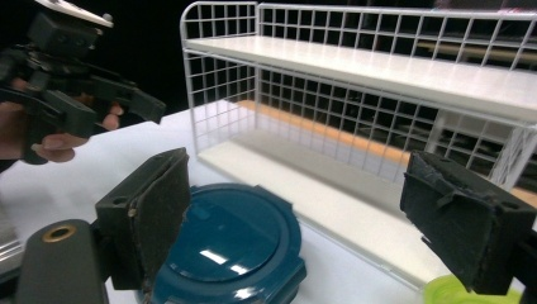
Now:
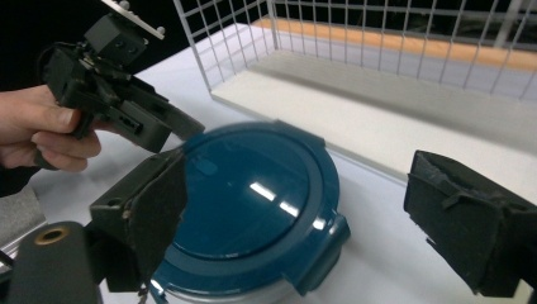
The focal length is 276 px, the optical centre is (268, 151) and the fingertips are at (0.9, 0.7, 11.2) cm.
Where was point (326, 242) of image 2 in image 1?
[289, 276]
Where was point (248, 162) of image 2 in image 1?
[234, 213]
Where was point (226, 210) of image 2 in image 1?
[214, 247]
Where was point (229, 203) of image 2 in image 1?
[217, 242]
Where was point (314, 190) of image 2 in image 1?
[283, 240]
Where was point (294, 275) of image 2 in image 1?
[266, 296]
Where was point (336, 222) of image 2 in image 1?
[297, 263]
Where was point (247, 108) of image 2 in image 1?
[229, 172]
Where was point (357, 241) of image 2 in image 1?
[309, 289]
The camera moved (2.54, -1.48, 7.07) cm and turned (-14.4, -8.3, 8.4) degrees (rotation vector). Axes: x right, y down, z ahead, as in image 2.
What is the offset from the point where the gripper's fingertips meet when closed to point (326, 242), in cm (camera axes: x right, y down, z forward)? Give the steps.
In image 1: (289, 276)
Lens distortion: small
With the camera's turn undone = (289, 276) rotated by (14.4, 8.3, -8.4) degrees = (339, 195)
Parallax in y = 195 − 242 = -47 px
Pixels from centre = 195 − 151 = 44 px
Depth = (focal length × move down − pixels from centre × move ahead) / parallax = (276 × (-1.48) − 44 × 7.07) / (-47) = (-408.48 − 311.08) / (-47) = -719.56 / (-47) = 15.3 cm
Right of the camera = (x − centre x) × depth / focal length = (326 − 268) × 15.3 / 276 = 3.2 cm
Down from the camera = (y − centre y) × depth / focal length = (242 − 151) × 15.3 / 276 = 5.0 cm
Offset = (right, down, depth) − fingertips = (3.2, 5.0, 15.3) − (0.9, 0.7, 11.2) = (2.3, 4.3, 4.1) cm
Between the fingers? no
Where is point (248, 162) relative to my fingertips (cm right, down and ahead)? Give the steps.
In image 1: (234, 213)
Lens distortion: small
With the camera's turn undone = (234, 213) rotated by (14.4, 8.3, -8.4) degrees = (279, 144)
Parallax in x = 279 − 248 = 31 px
Pixels from centre = 279 − 268 = 11 px
Depth = (focal length × move right − pixels from centre × move ahead) / parallax = (276 × 2.54 − 11 × 7.07) / 31 = (701.04 − 77.77) / 31 = 623.27 / 31 = 20.1 cm
Right of the camera = (x − centre x) × depth / focal length = (248 − 268) × 20.1 / 276 = -1.5 cm
Down from the camera = (y − centre y) × depth / focal length = (162 − 151) × 20.1 / 276 = 0.8 cm
Offset = (right, down, depth) − fingertips = (-1.5, 0.8, 20.1) − (0.9, 0.7, 11.2) = (-2.4, 0.1, 8.9) cm
Between the fingers? no
